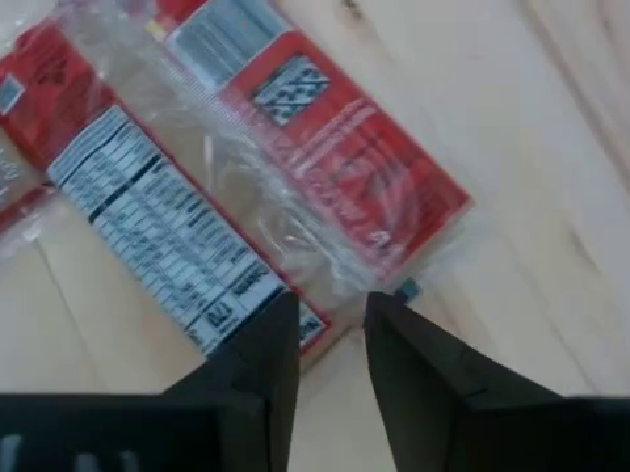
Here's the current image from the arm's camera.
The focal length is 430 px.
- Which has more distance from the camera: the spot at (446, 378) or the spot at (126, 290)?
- The spot at (126, 290)
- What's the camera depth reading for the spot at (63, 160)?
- Roughly 13.8cm
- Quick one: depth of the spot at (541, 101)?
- Roughly 15.4cm
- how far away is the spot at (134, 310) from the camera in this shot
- Roughly 15.0cm
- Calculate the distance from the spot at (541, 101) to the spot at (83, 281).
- Roughly 17.6cm
